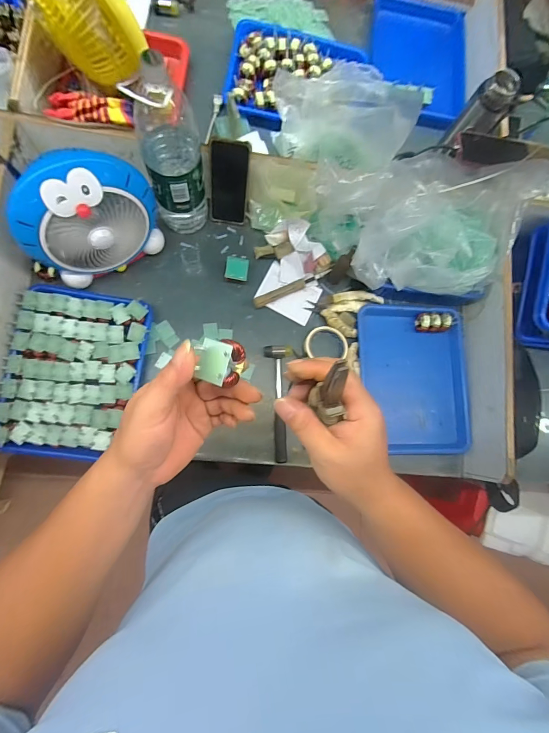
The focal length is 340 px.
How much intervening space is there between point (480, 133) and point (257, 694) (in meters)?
1.05

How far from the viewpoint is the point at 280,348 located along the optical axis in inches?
28.76

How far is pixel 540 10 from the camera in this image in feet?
3.86

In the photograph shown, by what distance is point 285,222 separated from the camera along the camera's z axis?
766mm

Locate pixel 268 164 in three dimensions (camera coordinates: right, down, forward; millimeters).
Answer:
(-11, -387, 672)

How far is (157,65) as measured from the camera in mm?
476

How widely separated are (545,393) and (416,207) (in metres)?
0.59

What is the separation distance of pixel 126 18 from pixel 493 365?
3.106 feet

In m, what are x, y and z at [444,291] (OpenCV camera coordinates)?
(0.355, -0.153, 0.715)

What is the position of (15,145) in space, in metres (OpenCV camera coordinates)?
(-0.489, -0.414, 0.653)

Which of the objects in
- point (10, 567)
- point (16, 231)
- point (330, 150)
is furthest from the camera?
point (330, 150)

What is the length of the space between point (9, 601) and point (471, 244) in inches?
35.99

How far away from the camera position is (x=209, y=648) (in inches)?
8.66

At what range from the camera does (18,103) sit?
0.66 metres

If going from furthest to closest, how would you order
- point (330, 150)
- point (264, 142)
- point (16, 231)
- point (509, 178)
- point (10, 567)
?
1. point (264, 142)
2. point (330, 150)
3. point (509, 178)
4. point (16, 231)
5. point (10, 567)

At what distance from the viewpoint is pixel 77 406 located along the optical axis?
63.6 centimetres

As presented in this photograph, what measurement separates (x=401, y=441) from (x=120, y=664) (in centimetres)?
68.6

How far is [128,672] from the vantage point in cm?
19.9

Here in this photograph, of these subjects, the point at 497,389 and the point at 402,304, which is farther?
the point at 402,304

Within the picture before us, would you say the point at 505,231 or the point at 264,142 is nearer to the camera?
the point at 505,231

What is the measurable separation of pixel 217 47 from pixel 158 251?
1.969ft

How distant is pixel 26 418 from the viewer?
0.62 metres

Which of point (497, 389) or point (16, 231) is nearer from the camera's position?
point (16, 231)
